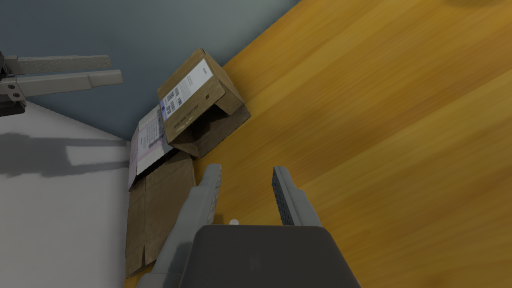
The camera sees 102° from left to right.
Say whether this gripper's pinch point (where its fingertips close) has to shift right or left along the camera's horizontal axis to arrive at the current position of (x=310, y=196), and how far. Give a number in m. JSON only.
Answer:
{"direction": "right", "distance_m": 0.079}

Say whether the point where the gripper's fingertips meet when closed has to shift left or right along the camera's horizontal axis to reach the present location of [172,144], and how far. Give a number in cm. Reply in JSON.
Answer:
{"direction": "left", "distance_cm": 14.2}

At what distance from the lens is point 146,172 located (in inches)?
19.74

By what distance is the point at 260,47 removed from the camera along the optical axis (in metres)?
0.46

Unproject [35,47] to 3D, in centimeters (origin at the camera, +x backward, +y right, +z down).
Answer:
(-38.5, -41.0, -17.9)

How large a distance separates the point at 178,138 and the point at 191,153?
38mm

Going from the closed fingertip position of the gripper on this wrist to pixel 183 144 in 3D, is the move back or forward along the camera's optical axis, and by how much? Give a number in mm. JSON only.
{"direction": "forward", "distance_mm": 234}

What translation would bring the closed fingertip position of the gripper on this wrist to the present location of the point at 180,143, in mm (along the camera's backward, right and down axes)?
(-228, -137, -25)

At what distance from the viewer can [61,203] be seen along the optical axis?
400 mm

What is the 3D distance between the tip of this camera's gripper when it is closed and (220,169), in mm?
22

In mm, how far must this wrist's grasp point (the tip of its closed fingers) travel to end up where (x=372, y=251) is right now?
165

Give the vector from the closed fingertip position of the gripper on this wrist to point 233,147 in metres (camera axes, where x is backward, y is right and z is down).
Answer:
(-0.217, -0.034, -0.018)

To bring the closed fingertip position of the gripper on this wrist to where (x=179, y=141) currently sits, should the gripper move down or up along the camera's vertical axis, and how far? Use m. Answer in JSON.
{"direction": "up", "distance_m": 0.029}

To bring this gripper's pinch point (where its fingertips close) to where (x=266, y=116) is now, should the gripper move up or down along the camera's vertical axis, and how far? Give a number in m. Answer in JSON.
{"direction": "up", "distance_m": 0.074}

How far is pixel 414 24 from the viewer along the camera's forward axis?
291 millimetres

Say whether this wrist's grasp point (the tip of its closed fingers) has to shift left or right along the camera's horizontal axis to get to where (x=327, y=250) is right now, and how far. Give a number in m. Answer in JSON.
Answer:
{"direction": "right", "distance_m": 0.022}

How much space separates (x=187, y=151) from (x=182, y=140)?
0.03 m

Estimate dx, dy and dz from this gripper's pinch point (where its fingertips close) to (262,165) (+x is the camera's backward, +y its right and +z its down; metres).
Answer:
(-0.167, 0.018, 0.010)

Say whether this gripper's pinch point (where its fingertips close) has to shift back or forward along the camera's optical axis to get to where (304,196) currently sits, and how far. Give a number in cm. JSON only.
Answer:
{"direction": "back", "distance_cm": 4.4}

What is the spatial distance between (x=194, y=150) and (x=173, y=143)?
0.05 m
